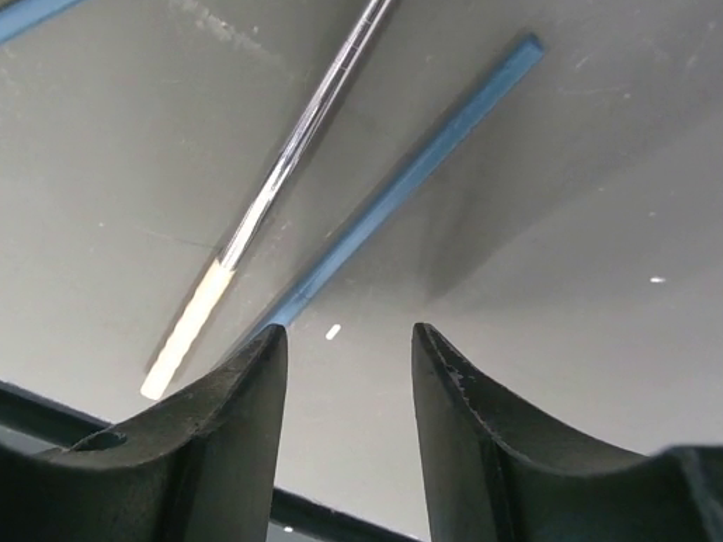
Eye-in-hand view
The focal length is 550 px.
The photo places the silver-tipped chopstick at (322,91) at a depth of 11.2 centimeters.
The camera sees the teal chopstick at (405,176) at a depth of 12.5 centimeters.
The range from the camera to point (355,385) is 19.0 centimeters.
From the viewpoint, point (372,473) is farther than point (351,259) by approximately 9.3 centimeters.
